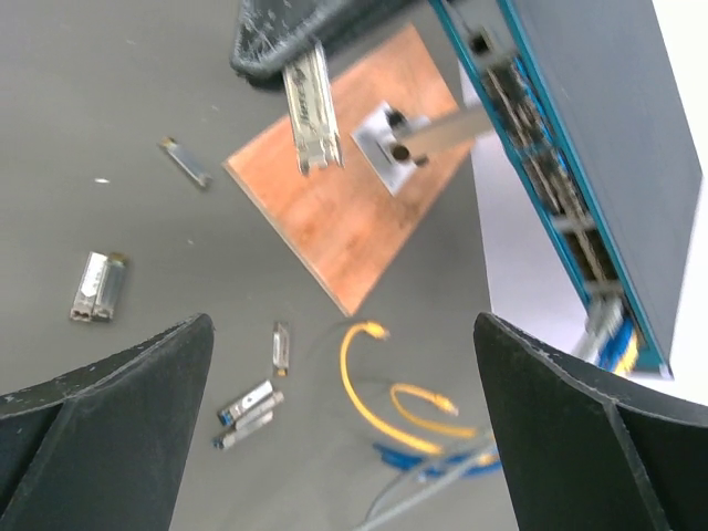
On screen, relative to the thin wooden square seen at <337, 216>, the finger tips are lower.
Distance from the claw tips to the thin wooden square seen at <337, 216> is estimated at 38.5 centimeters.
